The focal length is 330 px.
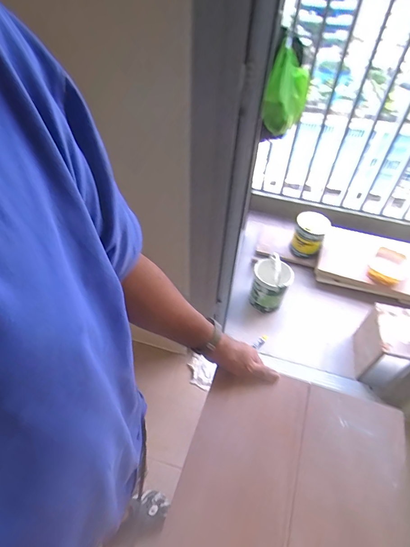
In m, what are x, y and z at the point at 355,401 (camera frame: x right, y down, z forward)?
(0.244, 0.208, 0.544)

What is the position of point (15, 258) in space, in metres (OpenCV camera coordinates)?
(-0.105, -0.008, 0.185)

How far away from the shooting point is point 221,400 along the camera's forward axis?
1.732ft

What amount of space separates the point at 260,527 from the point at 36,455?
1.159 ft

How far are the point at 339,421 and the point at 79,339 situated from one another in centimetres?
45.1

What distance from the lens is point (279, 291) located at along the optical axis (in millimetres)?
1435

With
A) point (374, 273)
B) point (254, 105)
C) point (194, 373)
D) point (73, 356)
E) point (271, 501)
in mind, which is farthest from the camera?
point (374, 273)

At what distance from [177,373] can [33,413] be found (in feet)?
3.798

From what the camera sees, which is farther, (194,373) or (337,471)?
(194,373)

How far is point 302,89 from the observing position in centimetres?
112.0

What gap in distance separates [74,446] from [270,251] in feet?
5.432

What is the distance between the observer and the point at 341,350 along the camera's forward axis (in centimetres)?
147.0

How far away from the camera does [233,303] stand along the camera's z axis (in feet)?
5.502

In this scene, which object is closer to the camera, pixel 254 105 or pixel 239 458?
pixel 239 458

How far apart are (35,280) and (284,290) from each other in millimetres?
1317

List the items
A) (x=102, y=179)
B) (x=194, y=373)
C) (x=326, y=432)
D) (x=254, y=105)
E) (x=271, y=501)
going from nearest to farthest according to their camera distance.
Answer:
1. (x=102, y=179)
2. (x=271, y=501)
3. (x=326, y=432)
4. (x=254, y=105)
5. (x=194, y=373)

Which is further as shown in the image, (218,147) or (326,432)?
(218,147)

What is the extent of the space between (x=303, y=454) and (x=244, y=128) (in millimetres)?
665

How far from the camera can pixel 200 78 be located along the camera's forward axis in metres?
0.637

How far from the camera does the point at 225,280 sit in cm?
116.3

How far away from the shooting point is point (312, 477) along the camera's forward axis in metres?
0.464

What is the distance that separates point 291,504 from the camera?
1.461 feet

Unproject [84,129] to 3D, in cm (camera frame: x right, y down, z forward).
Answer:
(-9.1, -10.8, 25.2)
